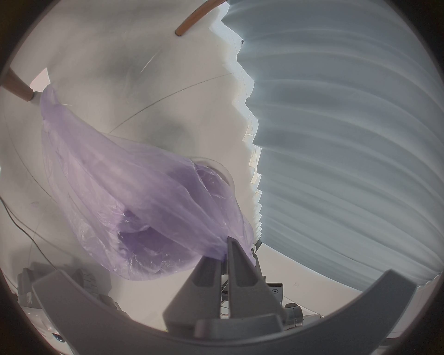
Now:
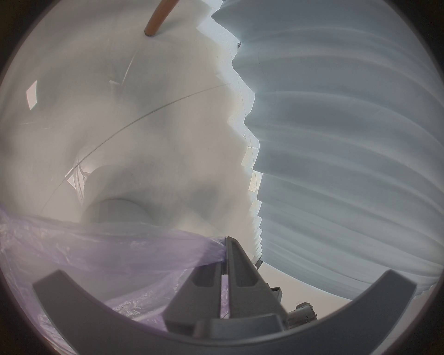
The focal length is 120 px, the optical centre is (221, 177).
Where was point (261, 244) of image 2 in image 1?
[261, 221]
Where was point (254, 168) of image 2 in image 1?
[253, 142]
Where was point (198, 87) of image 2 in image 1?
[211, 75]
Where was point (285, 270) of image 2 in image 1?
[283, 250]
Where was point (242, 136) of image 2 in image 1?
[244, 115]
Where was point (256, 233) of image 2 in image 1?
[256, 210]
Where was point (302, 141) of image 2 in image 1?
[291, 118]
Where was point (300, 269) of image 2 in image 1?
[297, 248]
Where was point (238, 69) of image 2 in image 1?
[242, 61]
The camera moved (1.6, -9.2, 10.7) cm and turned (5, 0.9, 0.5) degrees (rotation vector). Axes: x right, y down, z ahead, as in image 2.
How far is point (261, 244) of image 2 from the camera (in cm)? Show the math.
Match in image 1: (261, 221)
Lens distortion: too large to triangulate
Estimated depth ~ 116.2 cm
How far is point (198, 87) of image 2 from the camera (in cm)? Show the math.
Match in image 1: (211, 75)
Lens distortion: too large to triangulate
Estimated depth ~ 26.2 cm
